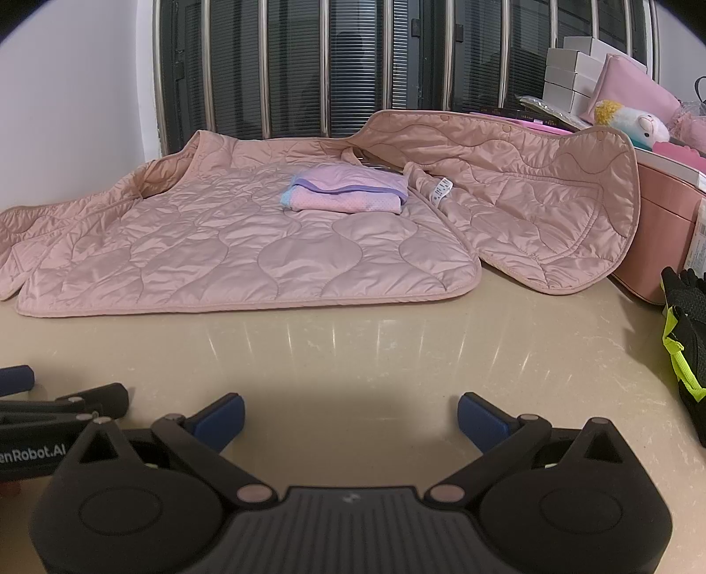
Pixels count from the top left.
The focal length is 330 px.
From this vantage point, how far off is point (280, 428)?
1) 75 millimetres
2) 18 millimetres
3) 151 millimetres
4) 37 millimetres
3)
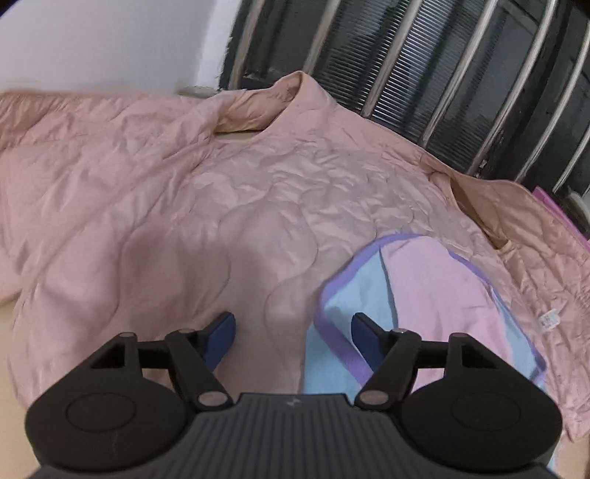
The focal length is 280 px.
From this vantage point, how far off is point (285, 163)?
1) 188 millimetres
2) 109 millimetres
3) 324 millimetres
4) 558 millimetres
3)
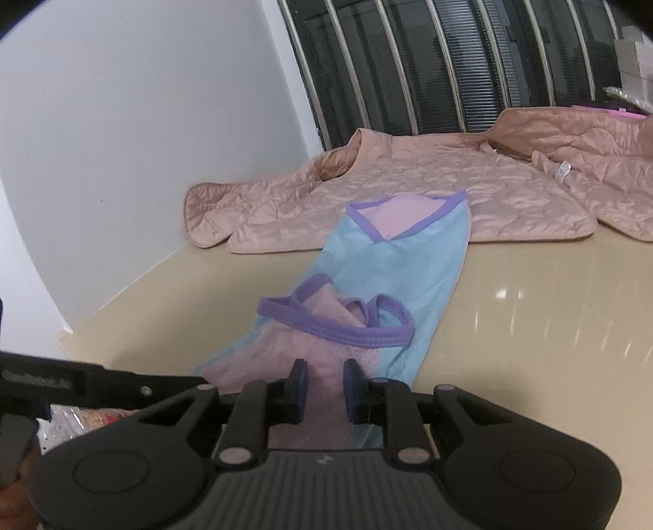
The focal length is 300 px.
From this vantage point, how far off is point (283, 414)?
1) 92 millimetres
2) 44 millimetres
1)
